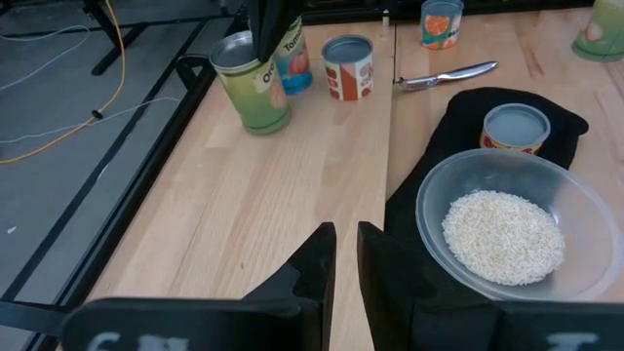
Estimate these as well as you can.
Tell me if the red-and-white can @ x=348, y=66 is nearer to the camera than 40 inches.
Yes.
what is distance of the tomato can @ x=295, y=59 to the camera
16.5 inches, roughly.
how far away is pixel x=67, y=136 from the camera in this shot
Maybe 84.6 inches.
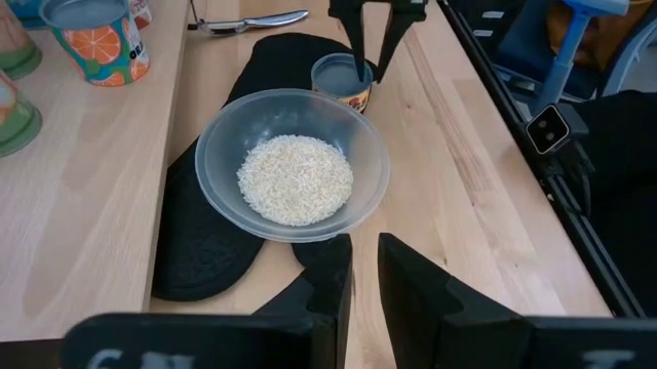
Tell me if the flat black mat @ x=205, y=246 is nearer to the camera than 7 inches.
No.
what is distance of pixel x=27, y=114 to the camera
10.4 inches, roughly.
how far away is pixel x=464, y=146 from the camera in this shot
Maybe 15.4 inches.
